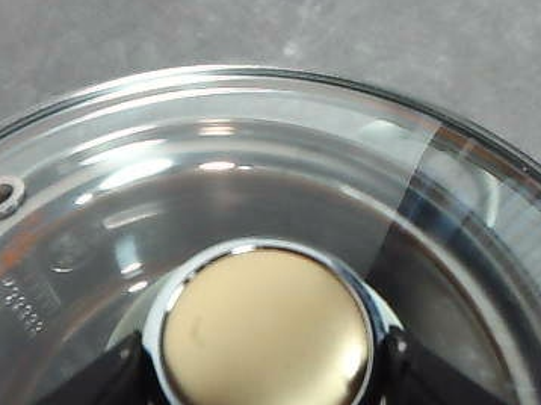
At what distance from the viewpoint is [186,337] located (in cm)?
12.1

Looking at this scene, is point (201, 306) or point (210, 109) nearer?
point (201, 306)

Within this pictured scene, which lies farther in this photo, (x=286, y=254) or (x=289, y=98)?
(x=289, y=98)

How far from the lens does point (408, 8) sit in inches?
19.91

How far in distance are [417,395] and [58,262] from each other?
129 millimetres

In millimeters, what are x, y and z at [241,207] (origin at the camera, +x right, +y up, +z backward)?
(-9, -2, -215)

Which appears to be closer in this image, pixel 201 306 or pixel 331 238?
pixel 201 306

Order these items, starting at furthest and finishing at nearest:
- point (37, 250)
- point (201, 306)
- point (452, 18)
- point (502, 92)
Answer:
point (452, 18) → point (502, 92) → point (37, 250) → point (201, 306)

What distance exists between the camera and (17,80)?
46.2 cm

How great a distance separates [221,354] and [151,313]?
0.050 feet

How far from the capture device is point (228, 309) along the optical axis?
0.407 ft

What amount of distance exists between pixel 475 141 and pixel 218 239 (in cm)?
8.4

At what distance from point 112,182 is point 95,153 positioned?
0.036 feet

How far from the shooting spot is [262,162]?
8.51 inches

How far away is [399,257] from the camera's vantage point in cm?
20.3

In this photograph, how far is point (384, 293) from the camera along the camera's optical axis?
0.201m

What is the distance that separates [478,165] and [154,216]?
0.324 feet

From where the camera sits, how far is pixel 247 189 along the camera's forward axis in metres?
0.215

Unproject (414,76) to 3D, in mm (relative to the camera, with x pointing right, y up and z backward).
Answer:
(99, 86, -472)

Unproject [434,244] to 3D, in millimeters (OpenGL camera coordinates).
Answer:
(48, -12, -200)

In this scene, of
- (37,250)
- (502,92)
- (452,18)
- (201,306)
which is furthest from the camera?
(452,18)

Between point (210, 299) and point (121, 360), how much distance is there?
0.066 ft

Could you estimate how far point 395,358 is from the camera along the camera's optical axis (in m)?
0.115
